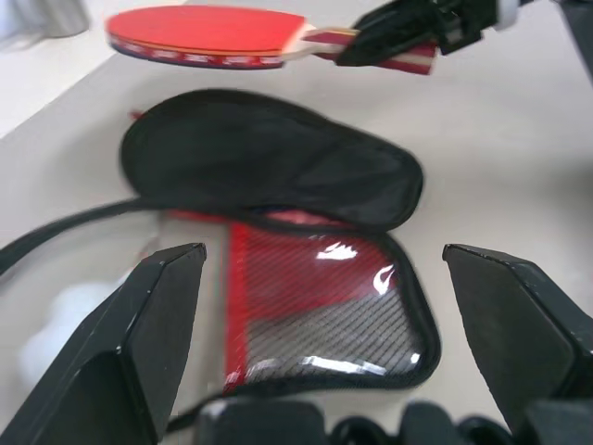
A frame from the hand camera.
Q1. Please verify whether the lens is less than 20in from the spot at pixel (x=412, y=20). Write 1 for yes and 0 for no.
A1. 1

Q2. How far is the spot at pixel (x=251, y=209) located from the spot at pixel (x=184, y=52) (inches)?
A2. Around 4.4in, point to point.

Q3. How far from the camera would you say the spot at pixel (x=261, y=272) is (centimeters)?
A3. It's about 23.2cm away.

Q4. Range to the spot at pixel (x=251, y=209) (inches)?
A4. It's roughly 10.6in from the lens.

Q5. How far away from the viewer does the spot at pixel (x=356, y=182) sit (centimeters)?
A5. 29.9cm.

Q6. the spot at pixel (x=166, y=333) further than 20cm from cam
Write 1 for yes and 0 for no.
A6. 0

